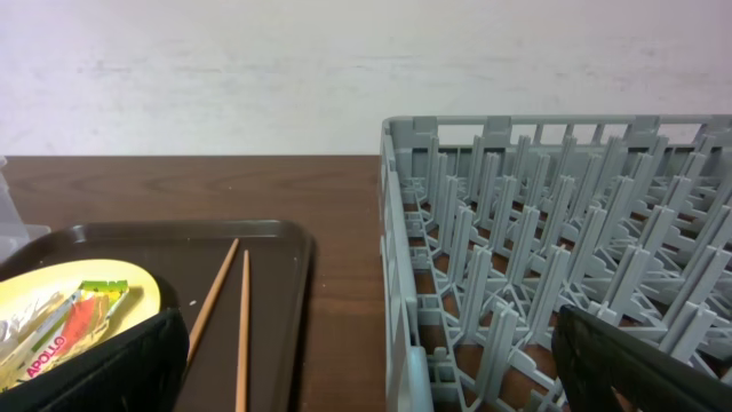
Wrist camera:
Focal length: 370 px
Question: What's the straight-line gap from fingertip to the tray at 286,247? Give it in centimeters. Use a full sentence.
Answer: The separation between the fingertips and the tray at 286,247 measures 31.3 centimeters.

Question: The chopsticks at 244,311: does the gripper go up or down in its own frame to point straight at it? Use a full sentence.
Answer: In the gripper frame, pointing straight at the chopsticks at 244,311 requires the gripper to move down.

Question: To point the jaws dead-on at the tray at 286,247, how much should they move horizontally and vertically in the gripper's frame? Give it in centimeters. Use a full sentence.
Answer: The sideways and vertical offset from the gripper's axis to the tray at 286,247 is 8.3 centimeters left and 13.6 centimeters down.

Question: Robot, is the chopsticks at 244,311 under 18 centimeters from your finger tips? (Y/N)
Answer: N

